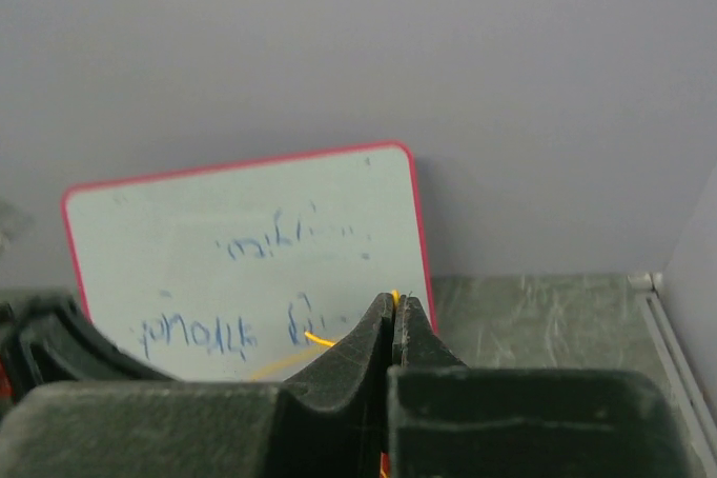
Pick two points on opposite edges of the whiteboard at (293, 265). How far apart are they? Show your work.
Real span ≈ 41.7 cm
Edges: (81, 295), (424, 248)
Apparent span = √((424 - 81)² + (295 - 248)²) = 346 px
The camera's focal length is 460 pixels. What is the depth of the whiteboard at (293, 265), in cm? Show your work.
Distance = focal length × real span / apparent span = 460 × 41.7 / 346 = 55.4 cm
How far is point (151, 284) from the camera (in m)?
0.545
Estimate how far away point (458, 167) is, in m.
0.599
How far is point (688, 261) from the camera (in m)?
0.652
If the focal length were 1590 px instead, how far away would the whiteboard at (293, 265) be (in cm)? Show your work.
Distance = focal length × real span / apparent span = 1590 × 41.7 / 346 = 191.6 cm
